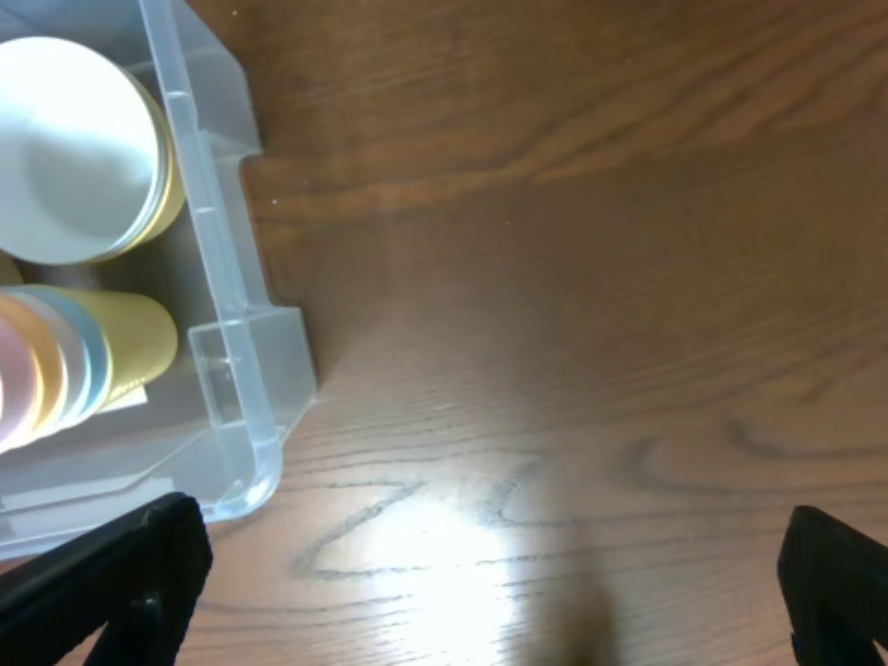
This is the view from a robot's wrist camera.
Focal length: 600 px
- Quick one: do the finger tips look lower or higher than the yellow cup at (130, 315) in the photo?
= Lower
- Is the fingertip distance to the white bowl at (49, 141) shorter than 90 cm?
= Yes
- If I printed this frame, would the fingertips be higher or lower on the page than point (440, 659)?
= Higher
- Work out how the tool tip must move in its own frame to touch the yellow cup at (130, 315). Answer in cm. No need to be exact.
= left 21, down 6 and forward 24
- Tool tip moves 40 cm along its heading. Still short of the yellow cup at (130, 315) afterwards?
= No
